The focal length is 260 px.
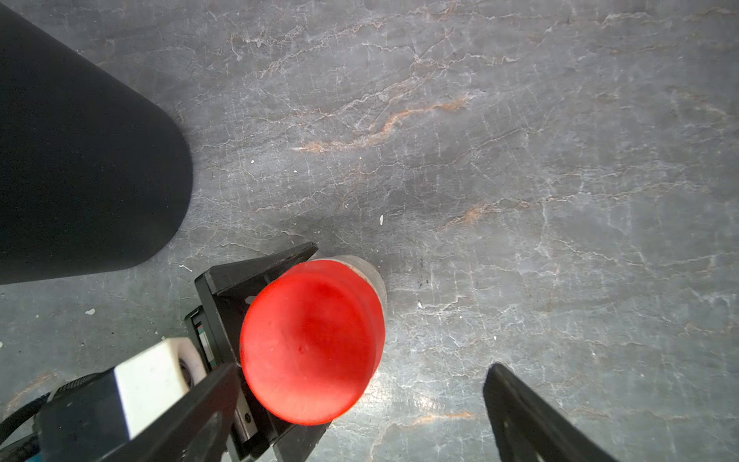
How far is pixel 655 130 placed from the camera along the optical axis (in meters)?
0.23

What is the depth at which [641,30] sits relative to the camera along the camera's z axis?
23.4 centimetres

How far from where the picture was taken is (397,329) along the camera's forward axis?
241 millimetres

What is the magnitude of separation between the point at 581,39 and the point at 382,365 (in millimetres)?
338

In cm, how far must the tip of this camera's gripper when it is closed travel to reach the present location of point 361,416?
18.2

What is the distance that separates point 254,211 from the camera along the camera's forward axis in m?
0.26

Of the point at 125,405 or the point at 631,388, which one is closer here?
the point at 125,405

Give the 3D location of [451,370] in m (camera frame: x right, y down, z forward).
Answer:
(0.081, 0.118, 0.234)

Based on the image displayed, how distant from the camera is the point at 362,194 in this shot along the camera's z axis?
0.25 meters

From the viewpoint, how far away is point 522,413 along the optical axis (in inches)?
2.93

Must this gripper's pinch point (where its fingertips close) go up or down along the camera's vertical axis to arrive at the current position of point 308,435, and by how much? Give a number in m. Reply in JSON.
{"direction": "down", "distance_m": 0.064}

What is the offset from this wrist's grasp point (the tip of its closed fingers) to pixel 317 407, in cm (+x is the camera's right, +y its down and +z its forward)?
(-2.0, 2.3, 2.1)

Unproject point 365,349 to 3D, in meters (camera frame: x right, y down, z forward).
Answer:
(0.001, 0.050, 0.116)

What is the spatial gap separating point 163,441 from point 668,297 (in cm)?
34.6

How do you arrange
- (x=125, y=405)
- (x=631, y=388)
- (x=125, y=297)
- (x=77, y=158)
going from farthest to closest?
(x=125, y=297)
(x=631, y=388)
(x=77, y=158)
(x=125, y=405)

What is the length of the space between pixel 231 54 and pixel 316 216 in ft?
0.62

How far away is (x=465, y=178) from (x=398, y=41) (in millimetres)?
144

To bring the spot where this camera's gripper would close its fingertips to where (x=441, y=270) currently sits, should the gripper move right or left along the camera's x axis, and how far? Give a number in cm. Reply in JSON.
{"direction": "right", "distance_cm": 7.3}

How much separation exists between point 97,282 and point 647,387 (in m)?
0.53

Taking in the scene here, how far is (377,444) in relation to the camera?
0.24 m

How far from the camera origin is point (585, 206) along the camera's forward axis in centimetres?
23.1

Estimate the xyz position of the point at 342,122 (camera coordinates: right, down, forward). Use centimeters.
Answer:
(-1.9, -10.0, 25.8)

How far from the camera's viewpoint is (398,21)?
258 millimetres

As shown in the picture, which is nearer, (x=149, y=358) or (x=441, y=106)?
(x=149, y=358)

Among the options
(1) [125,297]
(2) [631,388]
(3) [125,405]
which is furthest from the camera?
(1) [125,297]

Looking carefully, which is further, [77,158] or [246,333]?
[77,158]

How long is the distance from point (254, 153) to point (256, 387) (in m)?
0.21
